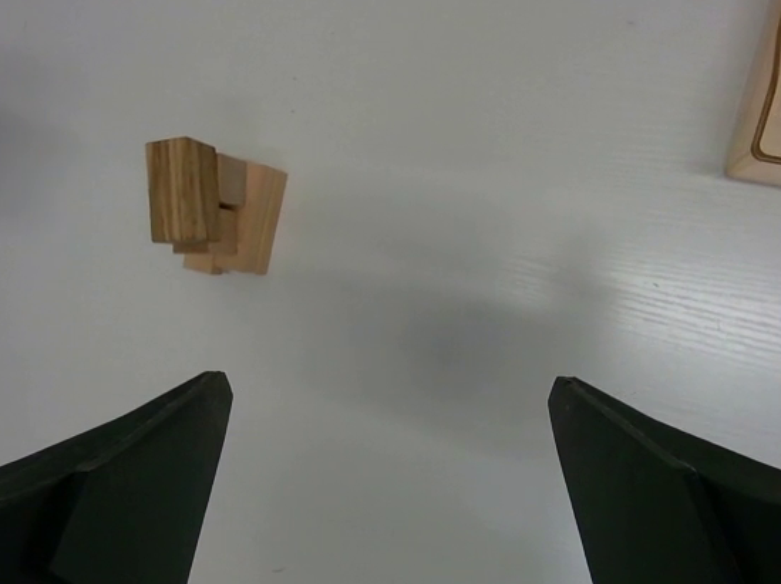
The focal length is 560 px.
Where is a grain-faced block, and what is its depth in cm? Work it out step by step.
Location: (184, 195)
Opposite edges: (181, 138), (187, 243)
Apparent size = √((187 - 181)² + (243 - 138)²) = 105 px
Real size ≈ 6.1 cm
Depth = focal length × real size / apparent size = 560 × 6.1 / 105 = 32.5 cm
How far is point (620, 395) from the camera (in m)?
0.34
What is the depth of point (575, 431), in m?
0.13
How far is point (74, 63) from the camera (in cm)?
44.8
